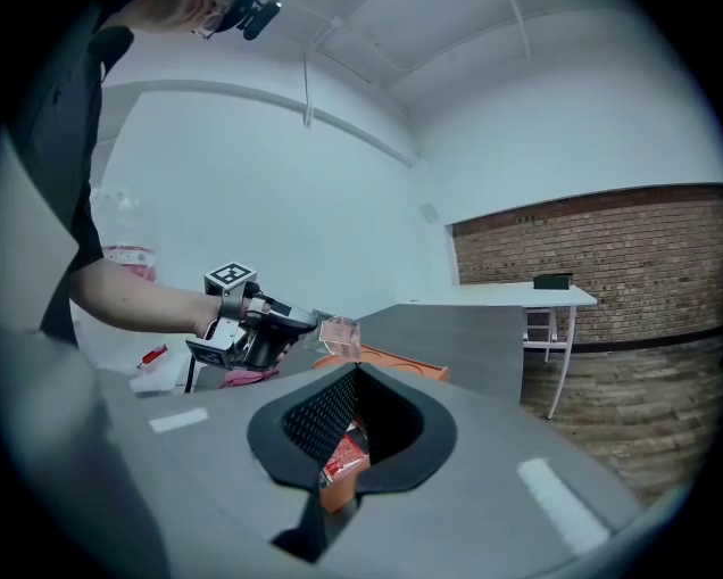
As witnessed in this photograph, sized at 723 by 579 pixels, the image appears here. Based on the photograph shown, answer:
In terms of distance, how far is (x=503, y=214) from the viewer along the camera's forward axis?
4.187ft

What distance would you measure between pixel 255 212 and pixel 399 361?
78.3cm

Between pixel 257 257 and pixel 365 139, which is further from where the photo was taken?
pixel 365 139

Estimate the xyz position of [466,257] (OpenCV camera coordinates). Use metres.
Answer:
(1.104, -0.329, 1.621)

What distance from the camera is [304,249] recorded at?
0.788 m

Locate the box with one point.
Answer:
(397, 364)

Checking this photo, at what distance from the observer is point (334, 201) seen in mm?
915

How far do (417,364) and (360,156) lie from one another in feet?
4.510

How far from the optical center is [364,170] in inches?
42.94

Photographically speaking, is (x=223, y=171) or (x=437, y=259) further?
(x=437, y=259)

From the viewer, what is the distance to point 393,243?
1.247 m

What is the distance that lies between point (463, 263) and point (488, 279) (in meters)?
0.307

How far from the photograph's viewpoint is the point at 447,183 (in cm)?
146.8

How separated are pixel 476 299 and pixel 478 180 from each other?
118.8 centimetres

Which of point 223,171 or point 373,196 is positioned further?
point 373,196

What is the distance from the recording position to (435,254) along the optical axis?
1633 millimetres

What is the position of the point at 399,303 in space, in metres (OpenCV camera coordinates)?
(0.280, 0.101, 1.244)

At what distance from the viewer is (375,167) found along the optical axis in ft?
3.852
